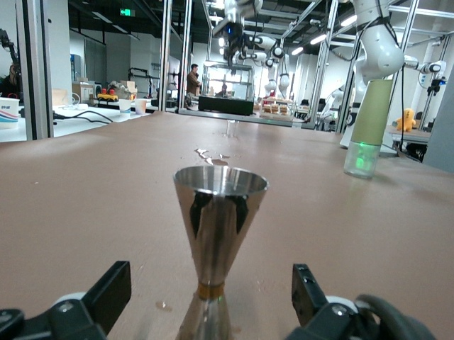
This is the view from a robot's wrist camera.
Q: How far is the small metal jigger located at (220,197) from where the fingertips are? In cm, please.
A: about 5.7 cm
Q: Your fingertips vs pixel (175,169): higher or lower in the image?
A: lower
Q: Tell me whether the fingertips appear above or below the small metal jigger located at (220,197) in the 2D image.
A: below
